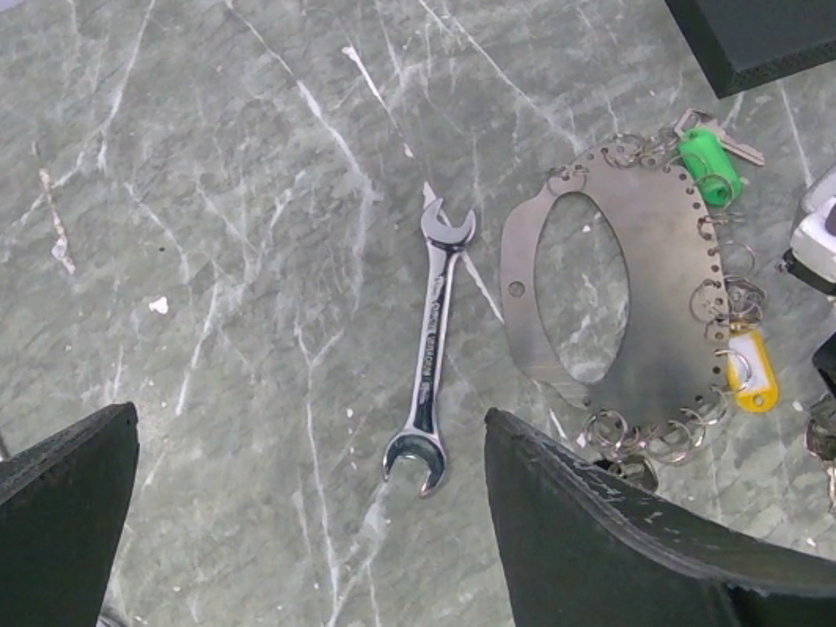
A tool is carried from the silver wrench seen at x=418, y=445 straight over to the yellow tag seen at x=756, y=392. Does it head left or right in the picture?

right

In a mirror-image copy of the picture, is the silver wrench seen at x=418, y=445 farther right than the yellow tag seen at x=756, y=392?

yes

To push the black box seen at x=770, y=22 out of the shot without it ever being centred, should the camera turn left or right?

left

